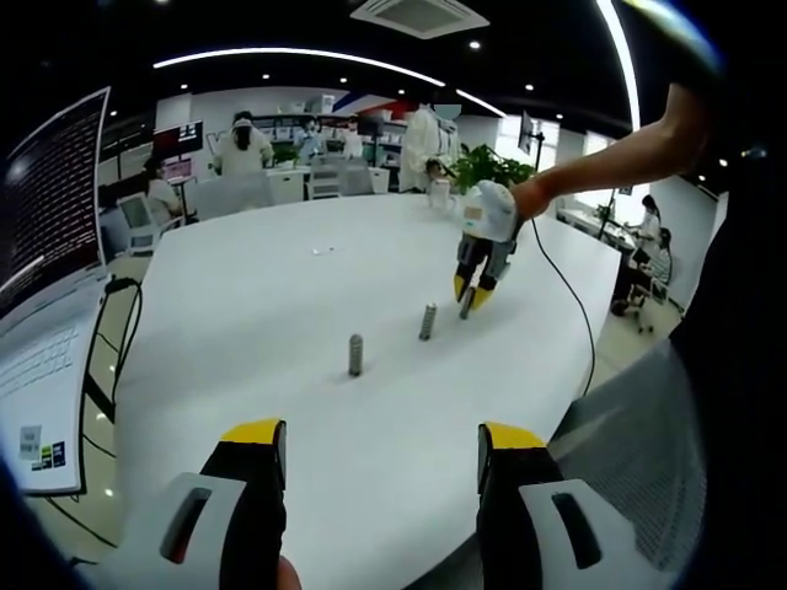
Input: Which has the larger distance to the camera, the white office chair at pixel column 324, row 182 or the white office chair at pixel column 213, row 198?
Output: white office chair at pixel column 324, row 182
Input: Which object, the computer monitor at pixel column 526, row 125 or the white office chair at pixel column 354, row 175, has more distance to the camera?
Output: white office chair
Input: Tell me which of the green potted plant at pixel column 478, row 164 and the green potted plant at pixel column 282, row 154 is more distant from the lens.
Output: green potted plant at pixel column 282, row 154
